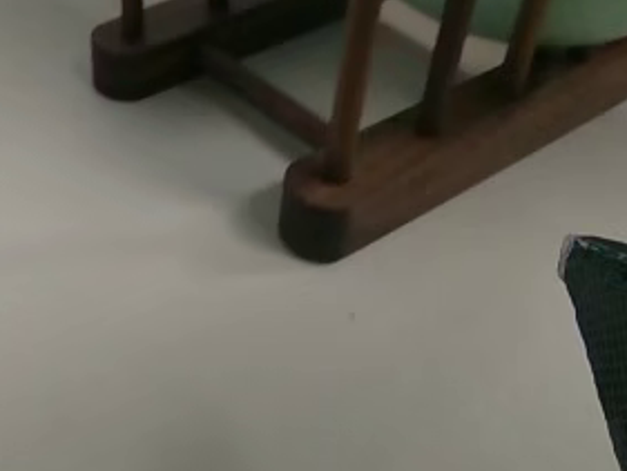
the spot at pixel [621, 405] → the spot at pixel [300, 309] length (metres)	0.132
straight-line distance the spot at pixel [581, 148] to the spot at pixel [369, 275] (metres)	0.100
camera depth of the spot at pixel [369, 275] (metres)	0.238
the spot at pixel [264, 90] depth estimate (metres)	0.278
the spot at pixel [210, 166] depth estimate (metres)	0.265
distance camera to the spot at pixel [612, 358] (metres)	0.099
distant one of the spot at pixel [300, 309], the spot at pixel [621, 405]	spot at pixel [300, 309]
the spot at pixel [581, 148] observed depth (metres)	0.298
